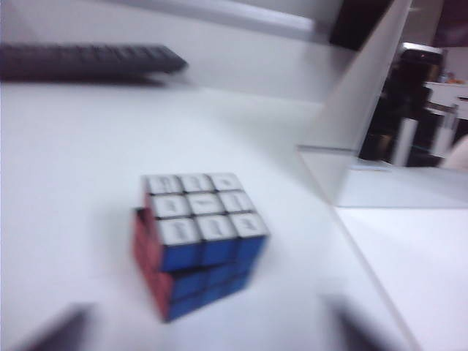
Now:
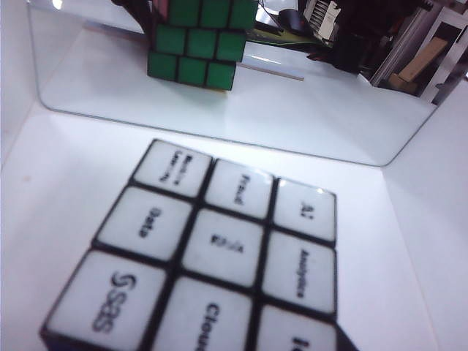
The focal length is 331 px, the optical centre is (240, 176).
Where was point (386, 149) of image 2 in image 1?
out of view
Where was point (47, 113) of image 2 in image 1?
[339, 210]
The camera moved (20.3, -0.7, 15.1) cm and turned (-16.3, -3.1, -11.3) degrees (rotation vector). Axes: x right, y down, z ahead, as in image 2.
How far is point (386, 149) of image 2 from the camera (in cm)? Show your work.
In image 1: out of view, so can't triangulate
Estimated depth ≈ 23.5 cm
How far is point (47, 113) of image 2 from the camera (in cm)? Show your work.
In image 1: (339, 210)
Lens distortion: small
Without the rotation = (339, 210) rotated by (16.3, 3.1, 11.3) degrees = (360, 137)
Shift in x = 360 - 47 = 313 px
Pixels from centre = 360 - 240 = 120 px
Depth = (focal length × move right - pixels from centre × move ahead) / shift = (331 × 20.3 - 120 × 15.1) / 313 = (6719.3 - 1812) / 313 = 4907.3 / 313 = 15.7 cm
